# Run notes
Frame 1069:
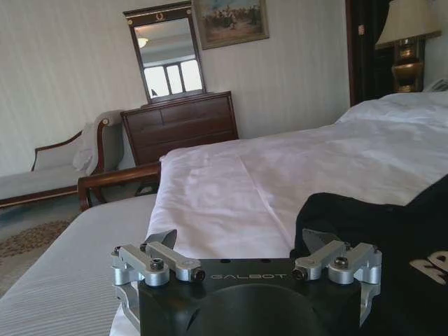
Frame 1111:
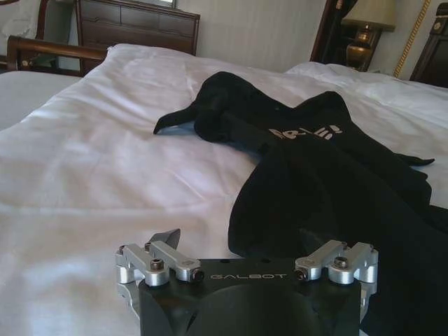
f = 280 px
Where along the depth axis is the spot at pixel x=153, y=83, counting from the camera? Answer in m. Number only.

0.76

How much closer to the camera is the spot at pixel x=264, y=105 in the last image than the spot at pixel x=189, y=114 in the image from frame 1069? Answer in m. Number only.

2.27

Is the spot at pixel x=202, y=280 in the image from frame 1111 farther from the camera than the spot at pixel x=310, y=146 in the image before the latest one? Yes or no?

No

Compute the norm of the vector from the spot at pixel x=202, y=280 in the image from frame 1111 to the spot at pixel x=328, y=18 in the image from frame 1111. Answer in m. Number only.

3.90

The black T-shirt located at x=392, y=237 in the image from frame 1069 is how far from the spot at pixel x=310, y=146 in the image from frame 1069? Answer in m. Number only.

0.68

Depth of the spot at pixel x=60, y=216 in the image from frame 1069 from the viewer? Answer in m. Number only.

2.65

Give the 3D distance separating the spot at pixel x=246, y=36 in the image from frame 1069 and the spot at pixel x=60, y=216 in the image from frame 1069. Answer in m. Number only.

2.76

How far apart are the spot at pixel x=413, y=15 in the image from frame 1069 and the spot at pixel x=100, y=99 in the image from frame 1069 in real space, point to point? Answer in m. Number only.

3.05

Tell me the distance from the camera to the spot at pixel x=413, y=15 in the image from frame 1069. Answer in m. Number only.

1.98

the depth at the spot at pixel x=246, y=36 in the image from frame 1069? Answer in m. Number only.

3.17

